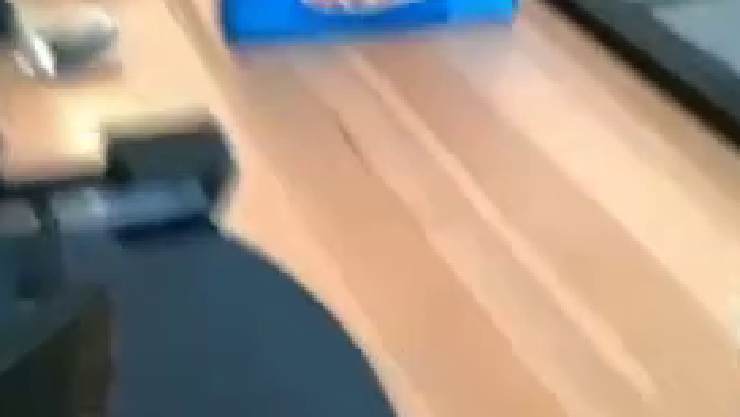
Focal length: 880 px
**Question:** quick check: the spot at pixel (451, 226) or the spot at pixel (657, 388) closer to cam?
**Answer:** The spot at pixel (657, 388).

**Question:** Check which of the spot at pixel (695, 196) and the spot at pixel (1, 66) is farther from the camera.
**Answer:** The spot at pixel (1, 66).

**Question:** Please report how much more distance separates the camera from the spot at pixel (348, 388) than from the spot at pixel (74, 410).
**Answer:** 0.263 meters.

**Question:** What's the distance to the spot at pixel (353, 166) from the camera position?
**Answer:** 0.469 meters.

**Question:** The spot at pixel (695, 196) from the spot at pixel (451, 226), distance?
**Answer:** 0.131 meters.

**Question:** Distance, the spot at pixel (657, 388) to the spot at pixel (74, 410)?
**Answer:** 0.315 meters.

